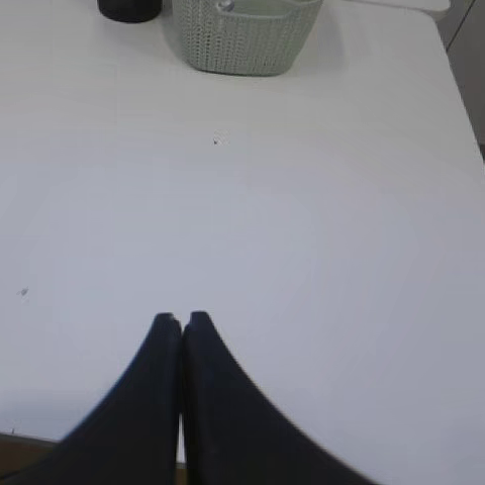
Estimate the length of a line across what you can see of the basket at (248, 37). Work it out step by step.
Actual size: about 12.7 cm
Opposite edges: (181, 37), (305, 37)
Size in the image = 305 - 181 = 124 px
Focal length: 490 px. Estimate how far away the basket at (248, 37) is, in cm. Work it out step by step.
Depth = focal length * actual size / size in the image = 490 * 12.7 / 124 = 50.2 cm
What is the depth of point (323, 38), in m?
0.589
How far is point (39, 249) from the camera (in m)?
0.390
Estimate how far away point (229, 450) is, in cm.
6.6
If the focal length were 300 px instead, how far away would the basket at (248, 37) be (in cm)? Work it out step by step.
Depth = focal length * actual size / size in the image = 300 * 12.7 / 124 = 30.7 cm
